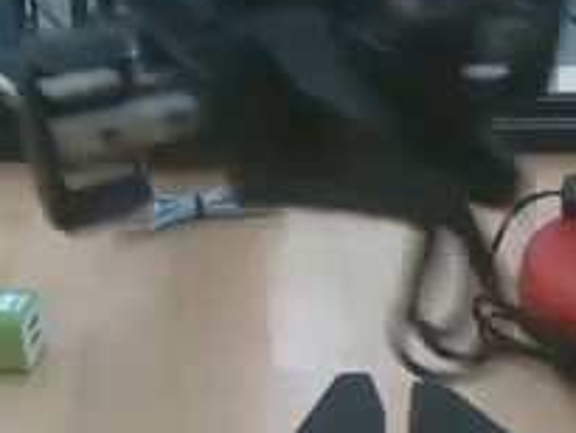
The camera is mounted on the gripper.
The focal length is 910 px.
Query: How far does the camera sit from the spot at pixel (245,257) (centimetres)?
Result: 55.4 cm.
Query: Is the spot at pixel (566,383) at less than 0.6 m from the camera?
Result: Yes.
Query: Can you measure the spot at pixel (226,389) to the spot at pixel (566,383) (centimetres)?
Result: 16.8 cm.
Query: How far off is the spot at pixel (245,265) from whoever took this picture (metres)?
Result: 0.544 m.
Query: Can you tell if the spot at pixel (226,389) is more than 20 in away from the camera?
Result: No.
